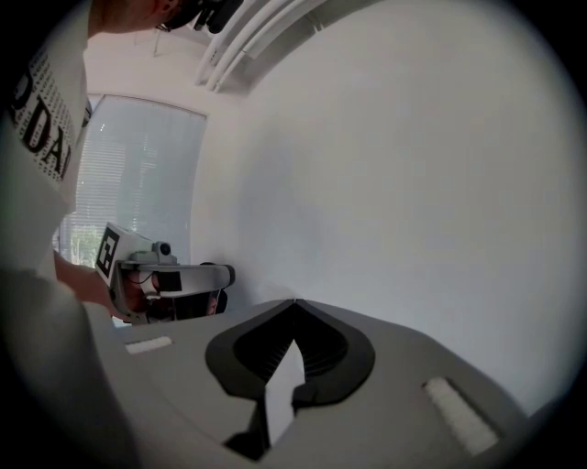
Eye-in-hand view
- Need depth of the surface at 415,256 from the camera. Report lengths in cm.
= 29.4
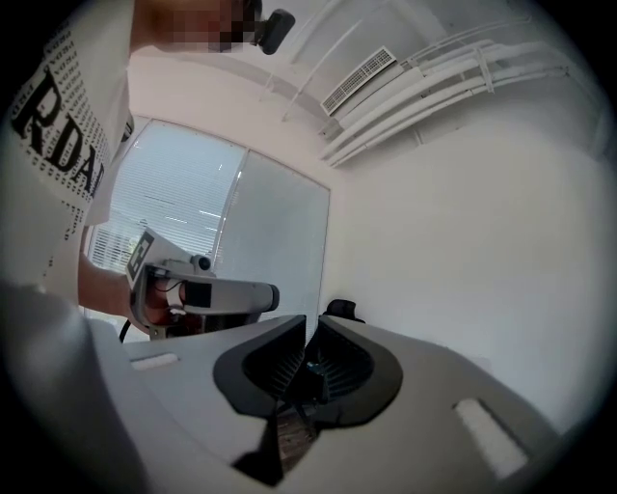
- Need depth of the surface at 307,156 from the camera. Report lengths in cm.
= 178.1
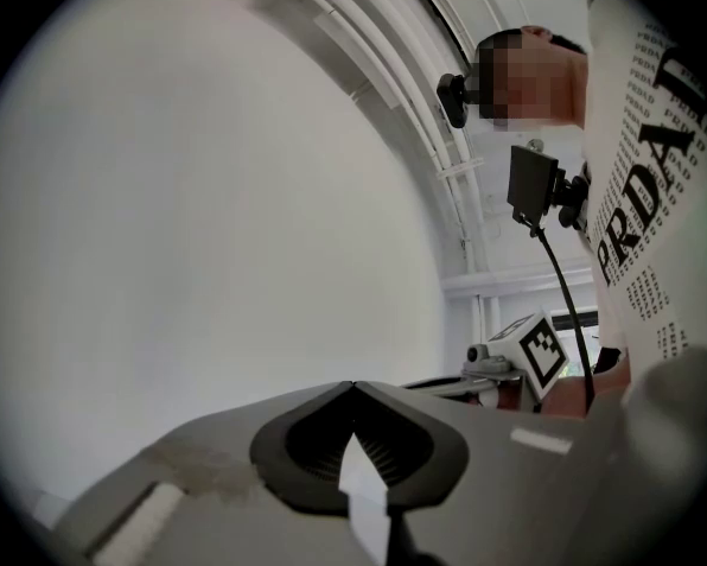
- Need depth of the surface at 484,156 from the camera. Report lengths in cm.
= 164.3
